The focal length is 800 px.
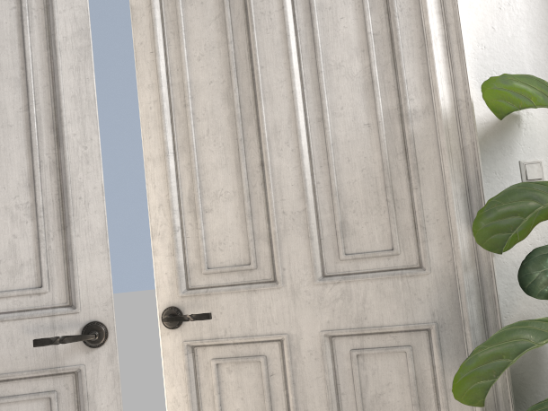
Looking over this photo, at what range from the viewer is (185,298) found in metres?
2.80

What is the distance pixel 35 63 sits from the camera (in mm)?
2461

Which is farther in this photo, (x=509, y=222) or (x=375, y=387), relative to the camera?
(x=375, y=387)

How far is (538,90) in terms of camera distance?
2.34m

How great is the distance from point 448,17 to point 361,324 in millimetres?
1038

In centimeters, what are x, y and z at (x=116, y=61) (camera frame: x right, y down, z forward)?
(-833, -762, 4159)

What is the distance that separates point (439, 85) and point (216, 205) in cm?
86

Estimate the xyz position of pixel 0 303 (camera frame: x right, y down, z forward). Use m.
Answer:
(-0.82, 0.30, 2.39)

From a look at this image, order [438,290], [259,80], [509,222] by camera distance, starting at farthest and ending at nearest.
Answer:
[259,80], [438,290], [509,222]

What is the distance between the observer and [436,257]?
2.57 m

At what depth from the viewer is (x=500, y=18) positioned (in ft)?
8.61

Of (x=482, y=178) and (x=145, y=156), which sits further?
(x=145, y=156)

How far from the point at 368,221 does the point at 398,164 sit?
8.3 inches

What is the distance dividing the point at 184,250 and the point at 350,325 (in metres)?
0.64

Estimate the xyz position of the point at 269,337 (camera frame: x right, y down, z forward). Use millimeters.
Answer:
(-14, 445, 2706)

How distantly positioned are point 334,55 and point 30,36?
100cm

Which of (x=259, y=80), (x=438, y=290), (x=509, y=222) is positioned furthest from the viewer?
(x=259, y=80)

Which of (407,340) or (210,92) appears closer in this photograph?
(407,340)

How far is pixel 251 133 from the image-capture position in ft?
9.09

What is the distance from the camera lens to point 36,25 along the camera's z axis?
2.47 metres

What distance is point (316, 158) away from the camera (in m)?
2.70

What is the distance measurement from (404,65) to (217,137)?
0.69 meters

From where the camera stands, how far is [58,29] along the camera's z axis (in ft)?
8.07
